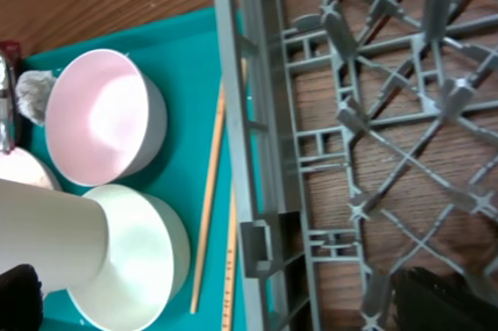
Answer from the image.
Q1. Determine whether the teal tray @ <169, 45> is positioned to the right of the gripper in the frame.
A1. Nope.

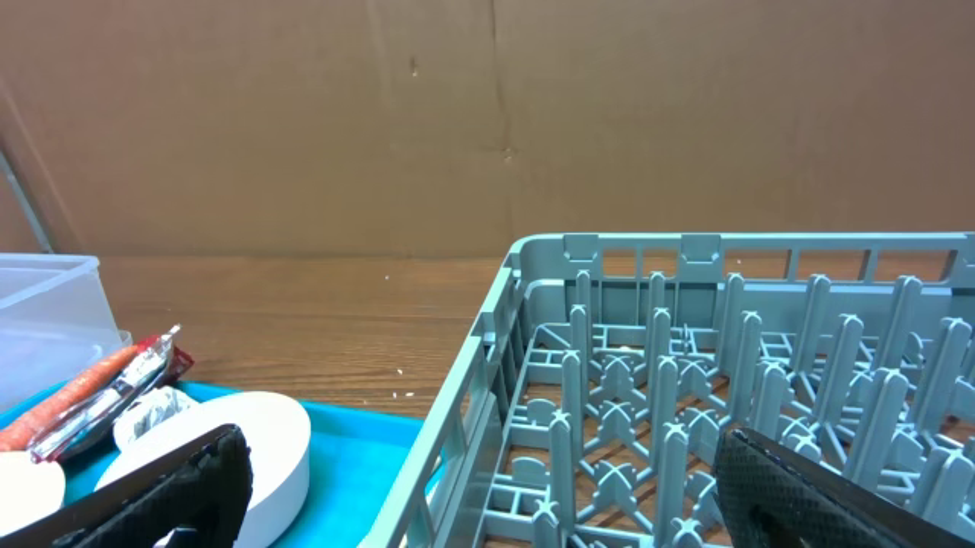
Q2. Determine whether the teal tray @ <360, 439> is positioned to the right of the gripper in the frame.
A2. Nope.

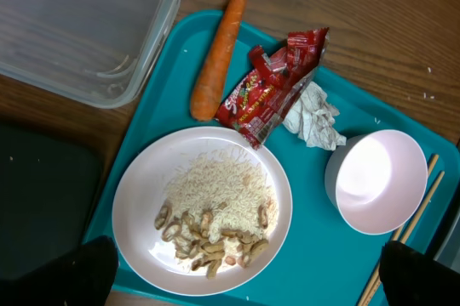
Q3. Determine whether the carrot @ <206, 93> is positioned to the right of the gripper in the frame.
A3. Nope.

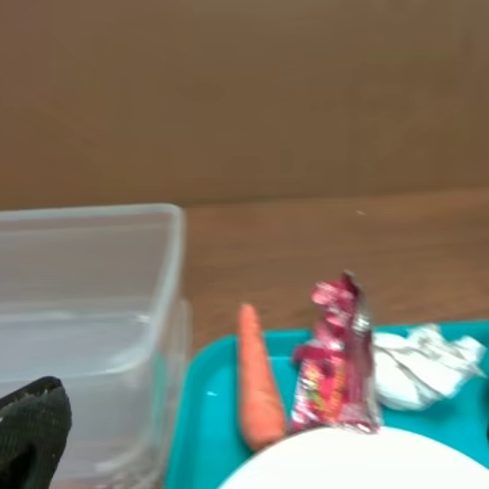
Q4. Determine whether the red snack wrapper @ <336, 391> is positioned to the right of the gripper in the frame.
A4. Yep.

